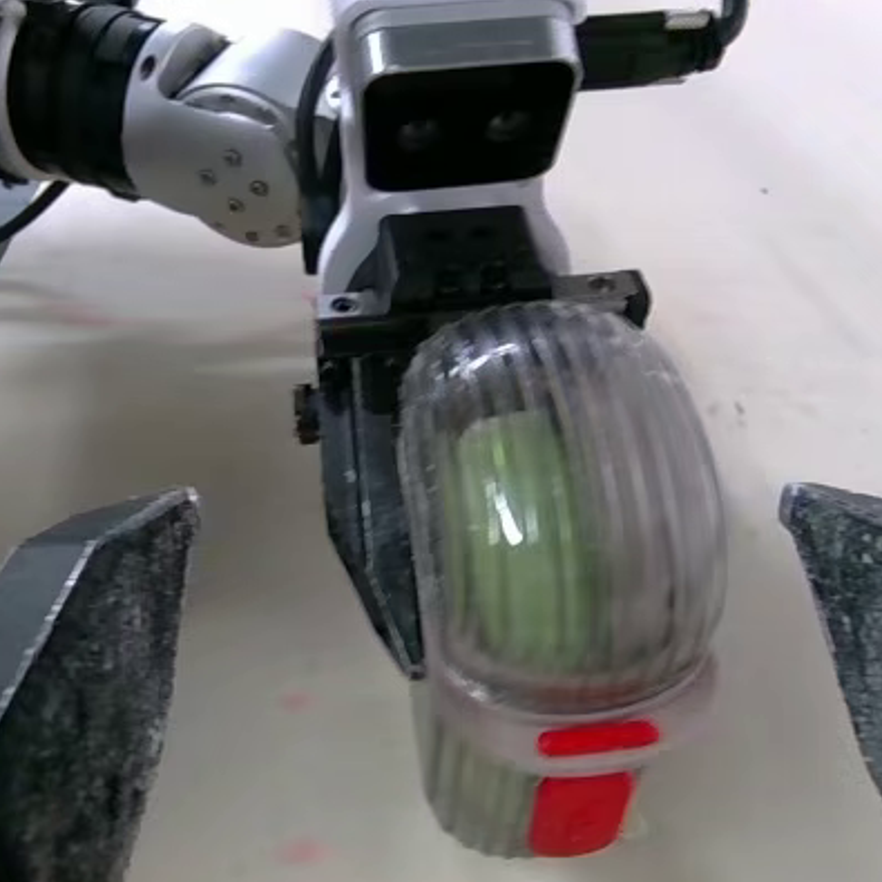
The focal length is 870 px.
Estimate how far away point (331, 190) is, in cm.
23.4
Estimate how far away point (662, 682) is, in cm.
12.7
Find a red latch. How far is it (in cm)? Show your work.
Position in the image: (586, 807)
Edge pixels: (532, 815), (624, 815)
Size in pixels = 624 - 532 = 92 px
Physical size ~ 1.6 cm
Depth = focal length * physical size / size in pixels = 870 * 1.6 / 92 = 15.1 cm
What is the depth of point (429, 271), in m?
0.184
